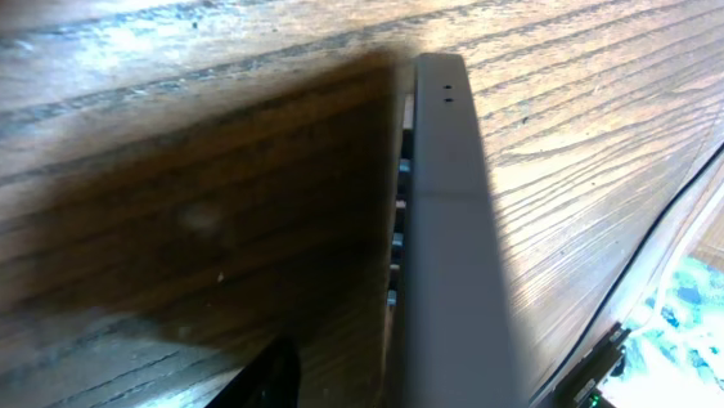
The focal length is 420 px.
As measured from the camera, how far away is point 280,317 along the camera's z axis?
0.305ft

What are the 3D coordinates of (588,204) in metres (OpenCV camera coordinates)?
(0.110, 0.000, 0.201)

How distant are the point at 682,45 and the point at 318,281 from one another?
0.617ft

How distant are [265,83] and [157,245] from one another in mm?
30

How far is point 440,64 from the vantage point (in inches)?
3.11

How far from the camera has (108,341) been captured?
0.223 ft

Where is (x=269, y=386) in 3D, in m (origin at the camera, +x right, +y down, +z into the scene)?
(-0.016, 0.031, 0.071)

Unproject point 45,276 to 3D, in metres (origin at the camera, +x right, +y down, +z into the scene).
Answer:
(-0.043, 0.010, 0.057)

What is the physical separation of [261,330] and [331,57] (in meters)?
0.058

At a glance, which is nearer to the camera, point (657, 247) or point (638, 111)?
point (638, 111)

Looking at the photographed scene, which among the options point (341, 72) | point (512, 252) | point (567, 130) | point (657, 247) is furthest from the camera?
point (657, 247)

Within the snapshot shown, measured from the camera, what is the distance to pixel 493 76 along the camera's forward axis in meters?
0.100

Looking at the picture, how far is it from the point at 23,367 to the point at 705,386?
4.018 ft

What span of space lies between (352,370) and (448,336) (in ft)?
0.306

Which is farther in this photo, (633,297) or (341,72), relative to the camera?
(633,297)

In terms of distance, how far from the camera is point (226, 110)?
0.062 m

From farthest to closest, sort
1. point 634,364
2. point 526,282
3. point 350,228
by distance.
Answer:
point 634,364 → point 526,282 → point 350,228

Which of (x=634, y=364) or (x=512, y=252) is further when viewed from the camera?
(x=634, y=364)

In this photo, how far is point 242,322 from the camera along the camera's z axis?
0.086 m

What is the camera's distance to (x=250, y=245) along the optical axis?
0.253 ft

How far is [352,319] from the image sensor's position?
0.113m

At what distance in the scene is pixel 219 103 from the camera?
0.060 m

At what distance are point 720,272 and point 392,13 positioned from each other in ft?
3.403
